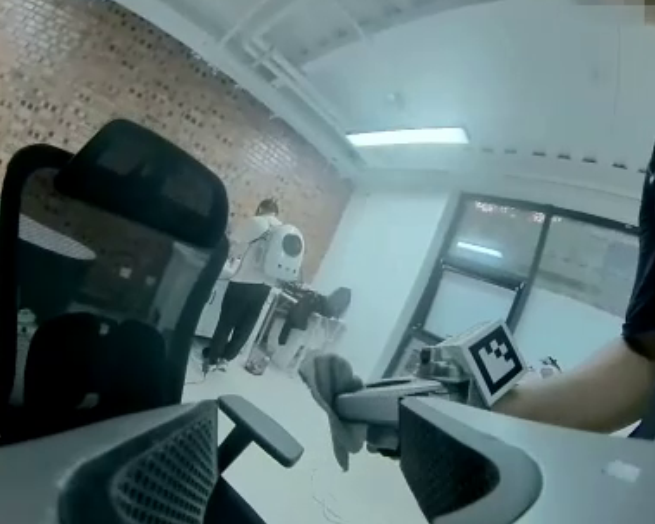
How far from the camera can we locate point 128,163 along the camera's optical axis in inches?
15.47

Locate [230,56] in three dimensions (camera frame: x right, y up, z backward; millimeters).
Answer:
(-852, 1904, -1977)

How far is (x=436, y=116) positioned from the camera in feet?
7.479

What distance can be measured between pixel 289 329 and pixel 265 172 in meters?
1.674

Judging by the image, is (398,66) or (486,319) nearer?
(398,66)

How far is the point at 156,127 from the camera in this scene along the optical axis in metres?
1.841

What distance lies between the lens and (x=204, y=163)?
220.6 centimetres

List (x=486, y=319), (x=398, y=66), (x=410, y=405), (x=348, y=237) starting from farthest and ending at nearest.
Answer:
(x=348, y=237) → (x=486, y=319) → (x=398, y=66) → (x=410, y=405)

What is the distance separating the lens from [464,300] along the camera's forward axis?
254.4 cm

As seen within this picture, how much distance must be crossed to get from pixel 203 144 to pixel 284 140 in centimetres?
90.8

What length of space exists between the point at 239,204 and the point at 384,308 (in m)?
1.848

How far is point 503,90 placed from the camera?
1.631 metres

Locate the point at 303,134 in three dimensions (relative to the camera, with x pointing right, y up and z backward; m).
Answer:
(-0.261, 1.454, -2.810)

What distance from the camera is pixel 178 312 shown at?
56.6 centimetres

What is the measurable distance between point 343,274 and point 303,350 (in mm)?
1060

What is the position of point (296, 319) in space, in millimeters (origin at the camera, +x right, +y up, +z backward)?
(-307, -566, -2530)

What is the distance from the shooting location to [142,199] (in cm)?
44.1

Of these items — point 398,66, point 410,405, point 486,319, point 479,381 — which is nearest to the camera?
point 410,405

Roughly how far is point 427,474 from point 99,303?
0.591m

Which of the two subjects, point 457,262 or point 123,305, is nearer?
point 123,305

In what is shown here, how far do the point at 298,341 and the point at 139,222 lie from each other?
7.586ft

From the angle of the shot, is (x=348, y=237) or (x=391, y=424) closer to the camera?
(x=391, y=424)

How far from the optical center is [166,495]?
59 millimetres
